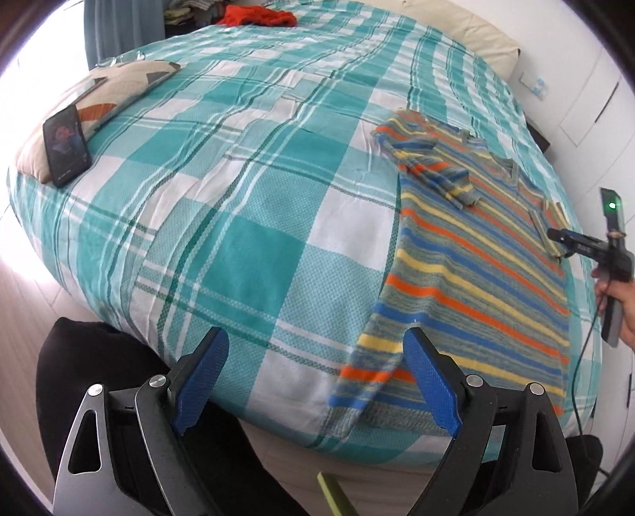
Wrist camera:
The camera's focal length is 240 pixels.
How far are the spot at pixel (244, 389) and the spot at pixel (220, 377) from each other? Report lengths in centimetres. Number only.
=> 2.2
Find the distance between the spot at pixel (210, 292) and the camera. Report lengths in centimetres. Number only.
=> 18.5
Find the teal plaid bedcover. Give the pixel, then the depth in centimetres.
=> (246, 246), 20.3 cm
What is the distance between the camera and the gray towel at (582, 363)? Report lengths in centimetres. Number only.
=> gray towel not found
